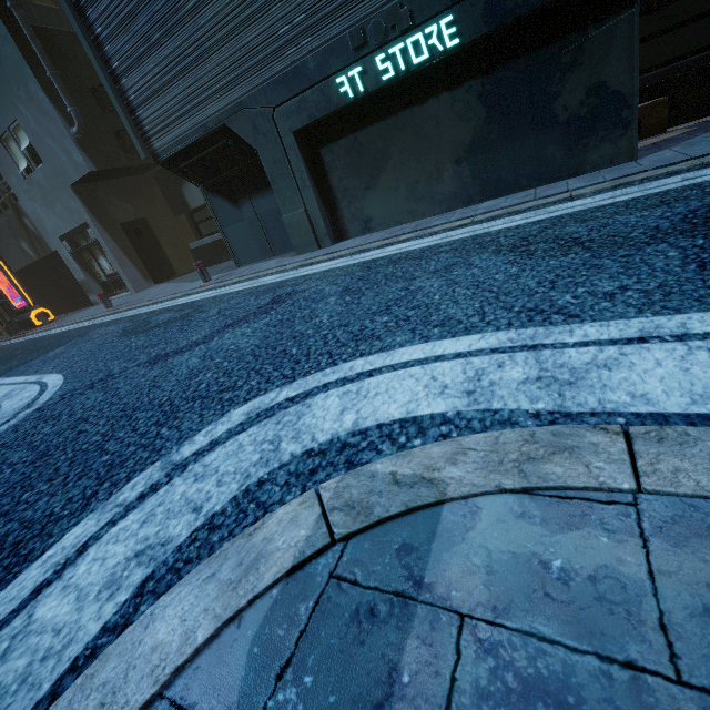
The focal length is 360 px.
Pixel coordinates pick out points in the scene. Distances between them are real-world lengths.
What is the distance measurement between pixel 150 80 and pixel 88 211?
759cm

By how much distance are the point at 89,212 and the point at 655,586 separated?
54.5 ft

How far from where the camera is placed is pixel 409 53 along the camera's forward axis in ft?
17.4

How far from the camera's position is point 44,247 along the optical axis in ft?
48.8

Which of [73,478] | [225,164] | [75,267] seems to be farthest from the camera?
[75,267]

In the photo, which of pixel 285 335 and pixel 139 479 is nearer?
pixel 139 479

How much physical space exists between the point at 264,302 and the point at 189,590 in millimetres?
4185

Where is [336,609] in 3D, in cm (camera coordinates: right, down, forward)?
(-5, 74, 104)

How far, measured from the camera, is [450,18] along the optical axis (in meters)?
4.87

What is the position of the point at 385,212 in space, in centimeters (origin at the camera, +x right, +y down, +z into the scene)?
(60, -278, 693)

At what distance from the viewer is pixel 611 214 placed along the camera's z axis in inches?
135

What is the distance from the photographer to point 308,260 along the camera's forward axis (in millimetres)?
7031

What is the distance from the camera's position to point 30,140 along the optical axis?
11844 mm

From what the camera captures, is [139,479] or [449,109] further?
[449,109]

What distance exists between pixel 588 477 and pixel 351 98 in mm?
6743

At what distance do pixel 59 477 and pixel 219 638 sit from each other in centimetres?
200

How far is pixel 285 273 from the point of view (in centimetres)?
666

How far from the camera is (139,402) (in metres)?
3.12

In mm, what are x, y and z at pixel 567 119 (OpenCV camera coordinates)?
(3072, -3409, 5133)

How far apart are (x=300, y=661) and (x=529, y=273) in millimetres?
2806

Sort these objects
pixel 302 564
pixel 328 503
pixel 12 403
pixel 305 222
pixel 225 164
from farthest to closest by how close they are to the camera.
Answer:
pixel 225 164, pixel 305 222, pixel 12 403, pixel 328 503, pixel 302 564

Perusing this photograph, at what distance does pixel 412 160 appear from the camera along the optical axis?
20.5ft

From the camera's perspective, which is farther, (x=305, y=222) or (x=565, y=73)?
(x=305, y=222)
